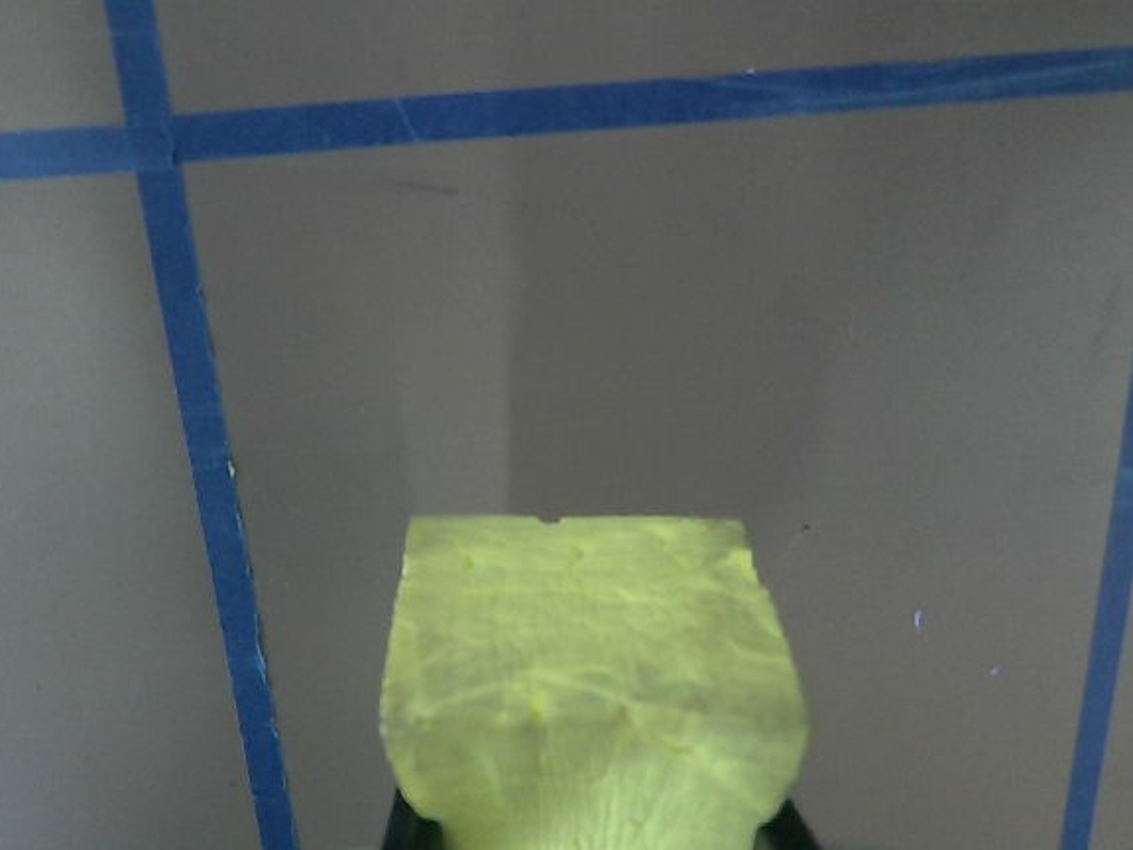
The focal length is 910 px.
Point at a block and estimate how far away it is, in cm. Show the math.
Position in the image: (589, 709)
Endpoints: (380, 729), (809, 729)
Size in pixels = 809 − 380 = 429 px
Physical size ≈ 5.9 cm
Depth = focal length × physical size ÷ size in pixels = 910 × 5.9 ÷ 429 = 12.5 cm
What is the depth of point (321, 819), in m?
0.26
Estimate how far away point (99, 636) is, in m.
0.24
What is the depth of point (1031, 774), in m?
0.28
